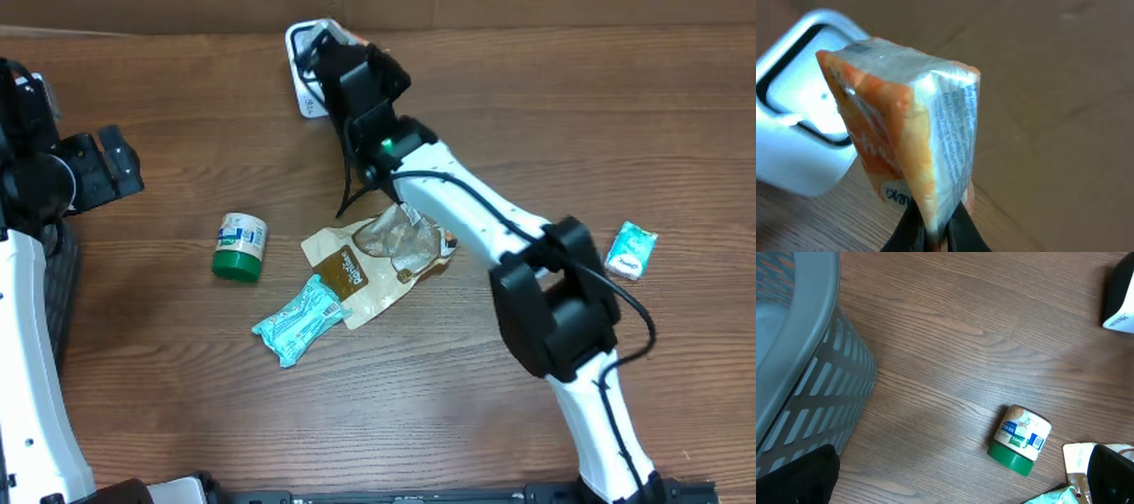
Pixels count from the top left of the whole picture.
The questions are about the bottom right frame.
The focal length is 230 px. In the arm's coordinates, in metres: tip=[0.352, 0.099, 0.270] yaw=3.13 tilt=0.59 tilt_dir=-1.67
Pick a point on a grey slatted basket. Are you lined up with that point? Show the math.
Grey slatted basket: at (778, 357)
Where the gripper would land: (941, 422)
Offset right in the image ≈ -0.076 m
Offset up in the image ≈ 0.042 m
Image right, in the arm's axes = (cos(yaw), sin(yaw)) = (cos(3.13), sin(3.13)) = (-1.000, 0.012)
Image up, in the arm's axes = (-sin(yaw), cos(yaw)) = (-0.012, -1.000)
Move = offset right × image right + offset up × image up = -0.076 × (-1.000, 0.012) + 0.042 × (-0.012, -1.000) = (0.075, -0.043) m
Target = tip + move = (0.352, 0.099) + (0.075, -0.043) = (0.427, 0.056) m
Distance to move = √(0.075² + (-0.043)²) = 0.086 m
Lined up (within 0.02 m)? 0.086 ≥ 0.02, so no
